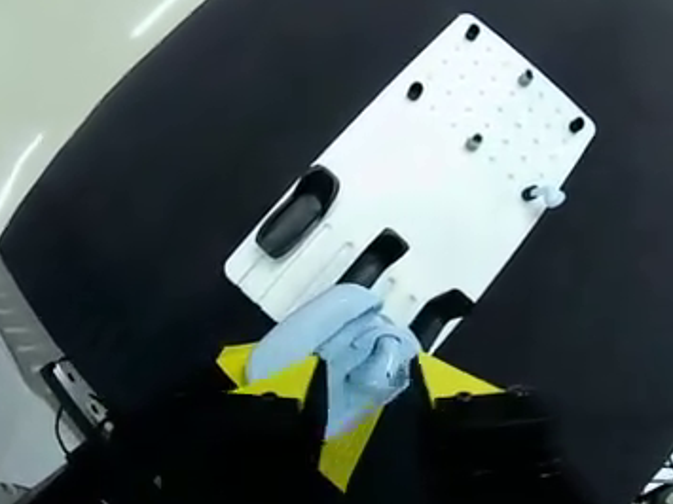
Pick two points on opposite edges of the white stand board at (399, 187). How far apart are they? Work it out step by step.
Real size ≈ 15.7 cm
Endpoints: (342, 134), (494, 277)
Size in the image = √((494 − 342)² + (277 − 134)²) = 209 px
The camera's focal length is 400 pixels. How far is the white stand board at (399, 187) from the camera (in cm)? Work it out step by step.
Depth = focal length × real size ÷ size in the image = 400 × 15.7 ÷ 209 = 30.0 cm
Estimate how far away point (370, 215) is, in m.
0.291
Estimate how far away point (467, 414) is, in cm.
8.0
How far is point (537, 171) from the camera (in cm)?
30.8
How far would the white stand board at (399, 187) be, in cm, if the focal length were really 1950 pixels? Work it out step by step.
Depth = focal length × real size ÷ size in the image = 1950 × 15.7 ÷ 209 = 146.5 cm
